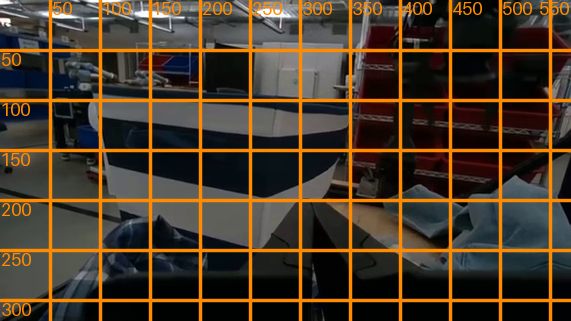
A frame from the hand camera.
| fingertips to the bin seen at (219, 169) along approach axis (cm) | 17.9 |
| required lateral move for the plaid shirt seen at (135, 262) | left |
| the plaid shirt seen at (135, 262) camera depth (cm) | 18.3 |
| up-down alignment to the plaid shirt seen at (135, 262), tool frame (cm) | down by 6.6 |
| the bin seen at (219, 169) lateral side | left |
